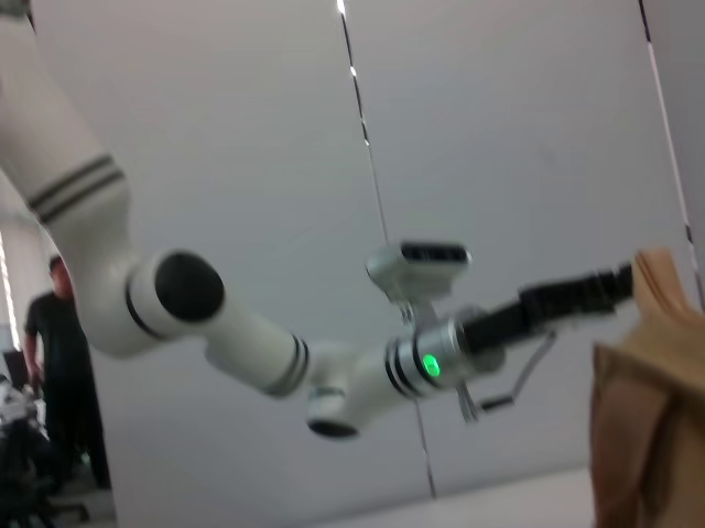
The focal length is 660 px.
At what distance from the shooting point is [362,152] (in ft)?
2.97

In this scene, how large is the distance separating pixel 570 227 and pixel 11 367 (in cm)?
486.5

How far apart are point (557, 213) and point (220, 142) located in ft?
1.53

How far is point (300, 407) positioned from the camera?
0.89m

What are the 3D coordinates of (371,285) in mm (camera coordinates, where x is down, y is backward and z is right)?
(27, -896, 16)

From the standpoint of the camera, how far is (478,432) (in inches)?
35.51

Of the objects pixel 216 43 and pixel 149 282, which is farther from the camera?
pixel 216 43

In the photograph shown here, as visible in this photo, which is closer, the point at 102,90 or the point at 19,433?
the point at 102,90

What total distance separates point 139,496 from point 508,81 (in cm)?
73.9

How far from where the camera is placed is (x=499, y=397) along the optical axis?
90.7 centimetres

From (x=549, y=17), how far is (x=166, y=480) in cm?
80.9

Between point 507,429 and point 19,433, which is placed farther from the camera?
point 19,433

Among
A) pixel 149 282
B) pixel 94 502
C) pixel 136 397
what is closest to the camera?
pixel 149 282

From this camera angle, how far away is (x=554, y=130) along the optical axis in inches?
36.44

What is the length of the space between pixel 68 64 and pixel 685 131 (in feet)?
2.73

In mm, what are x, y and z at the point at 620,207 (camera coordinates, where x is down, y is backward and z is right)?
(-81, -928, 360)

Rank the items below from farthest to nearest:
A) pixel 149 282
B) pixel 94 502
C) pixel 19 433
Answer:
1. pixel 94 502
2. pixel 19 433
3. pixel 149 282

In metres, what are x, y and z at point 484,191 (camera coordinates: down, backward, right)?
(-0.101, -0.914, 0.170)

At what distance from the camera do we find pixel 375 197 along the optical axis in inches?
35.53

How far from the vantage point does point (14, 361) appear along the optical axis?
15.904ft

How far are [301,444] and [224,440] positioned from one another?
0.10m

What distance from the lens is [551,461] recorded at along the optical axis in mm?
907

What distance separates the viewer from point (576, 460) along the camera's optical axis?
35.81 inches
